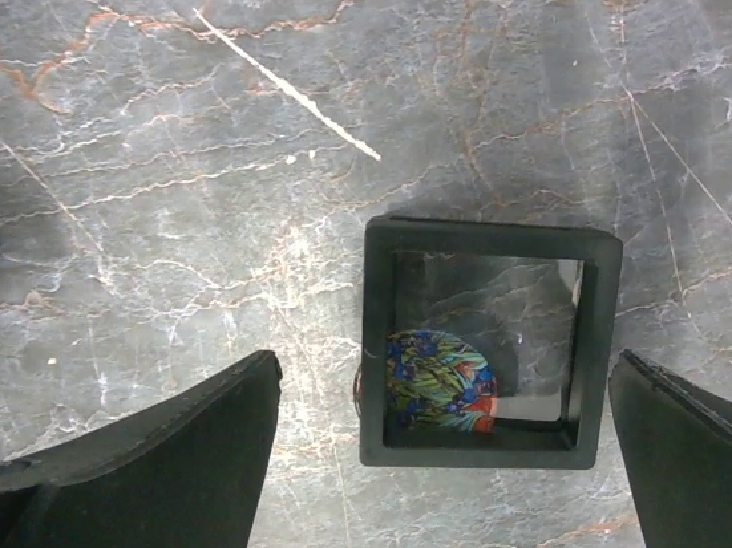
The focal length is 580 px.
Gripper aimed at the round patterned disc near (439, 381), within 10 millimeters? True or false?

False.

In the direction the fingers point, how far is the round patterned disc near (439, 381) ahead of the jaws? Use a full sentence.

In the pointing direction, the distance still to close between the jaws and the round patterned disc near (439, 381) is 6 millimeters.

